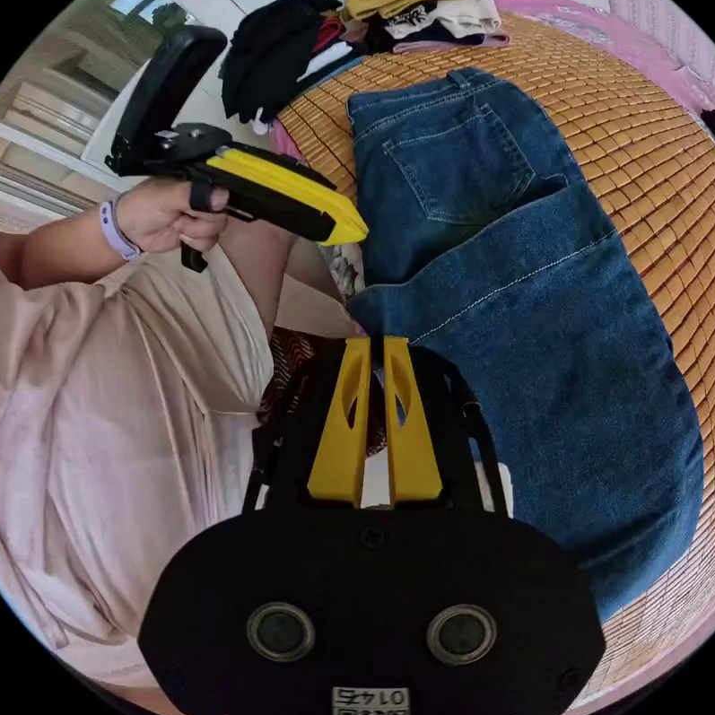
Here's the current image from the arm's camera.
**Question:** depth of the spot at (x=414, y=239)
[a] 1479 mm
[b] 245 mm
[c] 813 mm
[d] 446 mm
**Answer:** b

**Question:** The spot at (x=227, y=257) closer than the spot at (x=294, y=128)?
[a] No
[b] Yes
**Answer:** b

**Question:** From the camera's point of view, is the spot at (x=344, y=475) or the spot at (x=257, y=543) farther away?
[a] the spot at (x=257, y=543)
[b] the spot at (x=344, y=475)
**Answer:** b

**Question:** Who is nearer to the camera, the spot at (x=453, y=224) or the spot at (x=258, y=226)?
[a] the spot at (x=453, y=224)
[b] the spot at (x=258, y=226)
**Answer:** a

